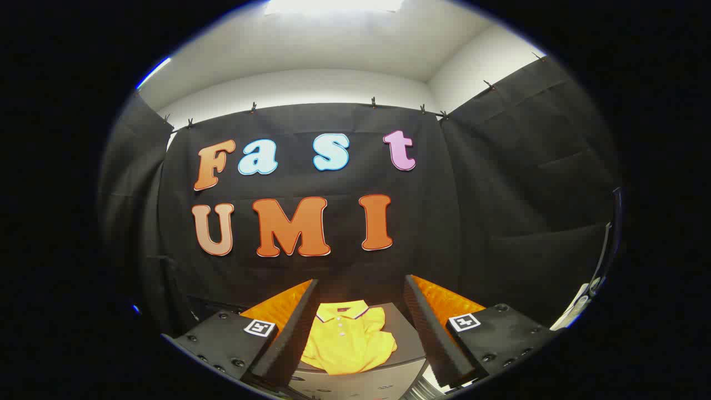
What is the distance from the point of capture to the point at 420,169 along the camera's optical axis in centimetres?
120.8

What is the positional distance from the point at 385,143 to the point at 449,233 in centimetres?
86.1

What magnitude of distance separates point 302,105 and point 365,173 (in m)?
0.803

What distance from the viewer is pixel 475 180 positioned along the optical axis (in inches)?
42.51

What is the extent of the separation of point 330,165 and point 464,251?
1161mm

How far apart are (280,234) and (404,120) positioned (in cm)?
131.8

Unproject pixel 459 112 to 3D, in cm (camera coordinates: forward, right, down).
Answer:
(117.1, 85.2, -89.2)

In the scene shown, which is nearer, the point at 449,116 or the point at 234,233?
the point at 234,233

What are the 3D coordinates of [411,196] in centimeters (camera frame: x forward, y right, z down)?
(114.9, 33.7, -4.8)

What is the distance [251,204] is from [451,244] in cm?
136.5

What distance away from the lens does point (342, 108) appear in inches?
46.93

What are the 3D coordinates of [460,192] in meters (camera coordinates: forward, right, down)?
(1.198, 0.754, -0.088)

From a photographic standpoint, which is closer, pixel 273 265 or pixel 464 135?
pixel 273 265

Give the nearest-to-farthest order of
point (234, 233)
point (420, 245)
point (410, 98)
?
point (234, 233), point (420, 245), point (410, 98)

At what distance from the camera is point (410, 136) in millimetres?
1254

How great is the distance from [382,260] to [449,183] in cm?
81.2

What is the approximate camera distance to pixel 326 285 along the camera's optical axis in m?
0.923

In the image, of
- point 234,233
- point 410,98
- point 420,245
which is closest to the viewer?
point 234,233

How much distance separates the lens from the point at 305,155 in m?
1.054

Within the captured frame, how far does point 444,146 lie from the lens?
1.308 m

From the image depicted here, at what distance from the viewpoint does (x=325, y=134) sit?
43.71 inches

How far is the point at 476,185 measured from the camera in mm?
1069

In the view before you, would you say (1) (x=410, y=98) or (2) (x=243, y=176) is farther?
(1) (x=410, y=98)
